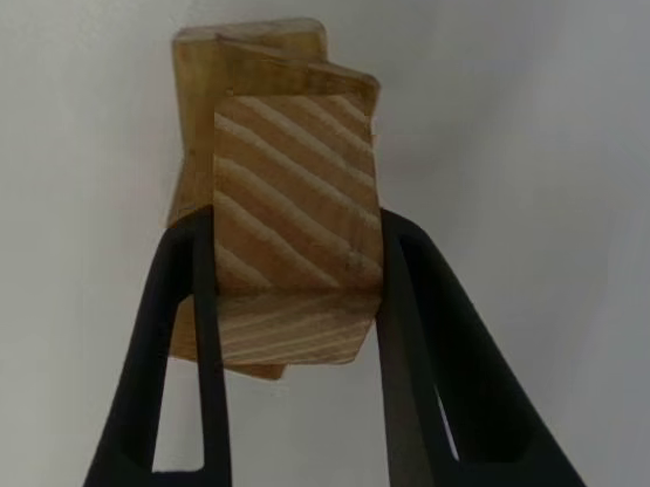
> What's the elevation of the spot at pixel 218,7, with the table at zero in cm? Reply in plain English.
It's 0 centimetres up.
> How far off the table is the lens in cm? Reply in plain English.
It's 17 centimetres up.
